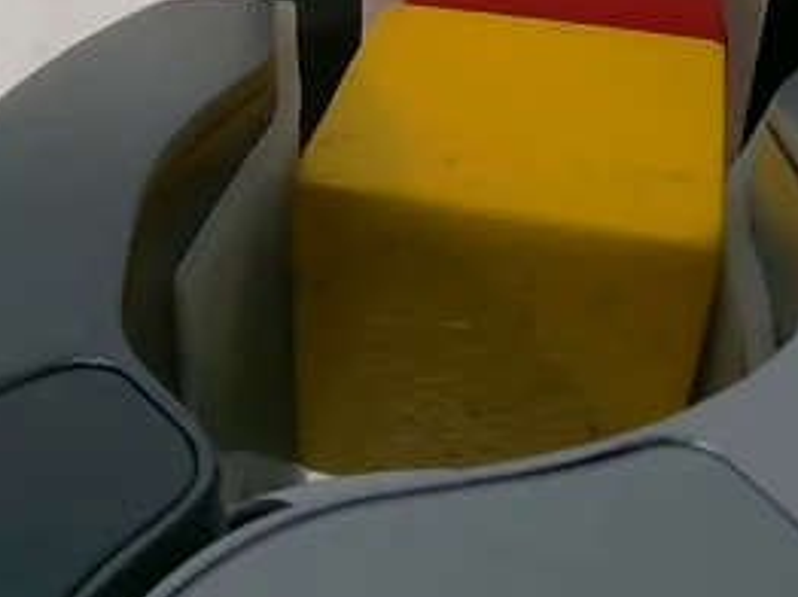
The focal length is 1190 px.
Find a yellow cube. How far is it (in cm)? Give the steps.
Pixel: (507, 187)
Edges: (293, 240), (720, 240)
Size in the image = 720 - 293 = 427 px
Actual size ≈ 3.7 cm
Distance from the camera = focal length * actual size / size in the image = 1190 * 3.7 / 427 = 10.3 cm
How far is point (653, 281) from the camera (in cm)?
10.1
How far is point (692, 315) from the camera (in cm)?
10.2
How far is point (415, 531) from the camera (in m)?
0.062
